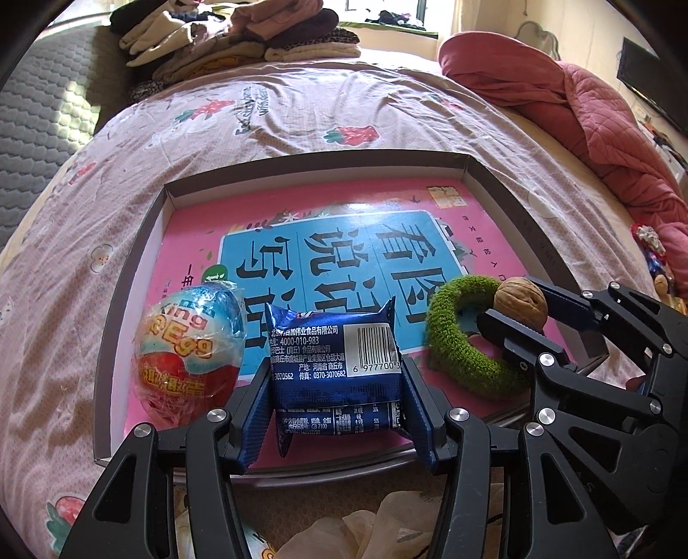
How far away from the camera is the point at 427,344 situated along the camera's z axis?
141 millimetres

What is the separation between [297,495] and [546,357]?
129 mm

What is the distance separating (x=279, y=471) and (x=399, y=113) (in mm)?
452

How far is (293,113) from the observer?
320 millimetres

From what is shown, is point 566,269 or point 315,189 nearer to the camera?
point 566,269

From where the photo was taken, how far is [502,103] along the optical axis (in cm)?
48.0

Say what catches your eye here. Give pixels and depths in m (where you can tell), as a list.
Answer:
- green knitted ring [465, 345]
- bed [301, 112]: 0.325 m
- blue snack packet [333, 360]: 0.102 m
- shallow box lid [130, 266]: 0.142 m
- pink book [207, 224]: 0.196 m
- foil-wrapped toy egg [190, 344]: 0.092 m

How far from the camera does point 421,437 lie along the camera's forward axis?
0.250ft

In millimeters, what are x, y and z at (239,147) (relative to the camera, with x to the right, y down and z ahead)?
(-120, -177, 267)

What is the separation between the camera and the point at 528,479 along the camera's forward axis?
44mm

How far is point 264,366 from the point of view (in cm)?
10.8

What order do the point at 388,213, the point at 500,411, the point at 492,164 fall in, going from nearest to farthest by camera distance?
1. the point at 500,411
2. the point at 388,213
3. the point at 492,164

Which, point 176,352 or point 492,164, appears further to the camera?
point 492,164

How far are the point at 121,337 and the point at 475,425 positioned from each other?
187 millimetres

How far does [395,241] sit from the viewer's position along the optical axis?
18.7 centimetres

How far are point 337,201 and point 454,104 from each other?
0.429m

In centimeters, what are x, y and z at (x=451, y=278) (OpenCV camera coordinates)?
(7.5, -1.1, 16.9)

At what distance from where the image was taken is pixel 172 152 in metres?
0.267
